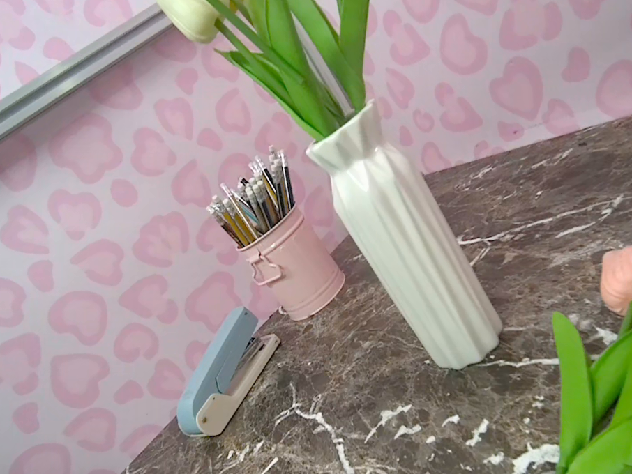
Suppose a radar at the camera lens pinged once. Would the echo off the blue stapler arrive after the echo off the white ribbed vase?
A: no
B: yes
B
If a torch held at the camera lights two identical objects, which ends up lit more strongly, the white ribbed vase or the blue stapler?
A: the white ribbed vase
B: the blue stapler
A
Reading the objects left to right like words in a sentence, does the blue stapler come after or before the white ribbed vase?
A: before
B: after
A
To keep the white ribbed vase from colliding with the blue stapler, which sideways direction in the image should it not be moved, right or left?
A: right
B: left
B
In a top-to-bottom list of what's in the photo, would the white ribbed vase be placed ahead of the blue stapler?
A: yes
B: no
A
